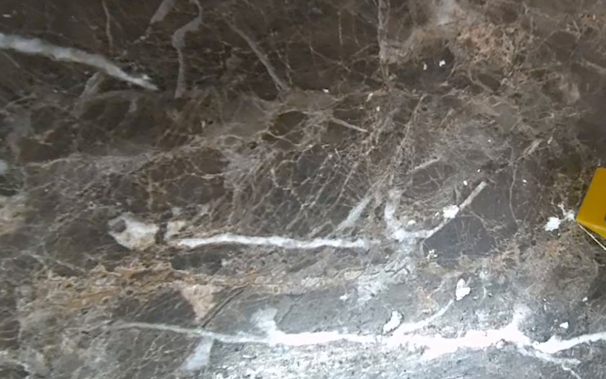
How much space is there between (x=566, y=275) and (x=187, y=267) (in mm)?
195

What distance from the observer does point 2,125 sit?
0.652 ft

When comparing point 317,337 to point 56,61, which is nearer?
point 56,61

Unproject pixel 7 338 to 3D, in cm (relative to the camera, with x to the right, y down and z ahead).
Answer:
(-10.5, 5.2, 20.8)

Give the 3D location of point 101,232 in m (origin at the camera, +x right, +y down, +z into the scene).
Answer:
(-0.074, 0.015, 0.205)

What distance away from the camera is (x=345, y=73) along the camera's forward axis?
0.671ft

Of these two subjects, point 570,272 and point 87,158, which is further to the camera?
point 570,272

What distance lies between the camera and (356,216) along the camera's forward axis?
212mm

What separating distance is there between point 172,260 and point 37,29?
9.4 centimetres

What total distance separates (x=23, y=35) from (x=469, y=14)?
18.1 centimetres

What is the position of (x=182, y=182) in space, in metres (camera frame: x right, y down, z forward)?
(-0.046, -0.003, 0.205)

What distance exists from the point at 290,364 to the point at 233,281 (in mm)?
45

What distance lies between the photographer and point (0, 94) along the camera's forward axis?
0.648ft

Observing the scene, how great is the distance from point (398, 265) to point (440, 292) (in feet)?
0.09

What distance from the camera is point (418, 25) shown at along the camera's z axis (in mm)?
204

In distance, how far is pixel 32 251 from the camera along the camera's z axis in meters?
0.20

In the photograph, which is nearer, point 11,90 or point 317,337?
point 11,90

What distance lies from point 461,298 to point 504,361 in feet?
0.15

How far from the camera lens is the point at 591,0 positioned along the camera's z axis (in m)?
0.21

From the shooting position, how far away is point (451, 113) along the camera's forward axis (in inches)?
8.28

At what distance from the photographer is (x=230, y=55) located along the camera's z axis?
201mm
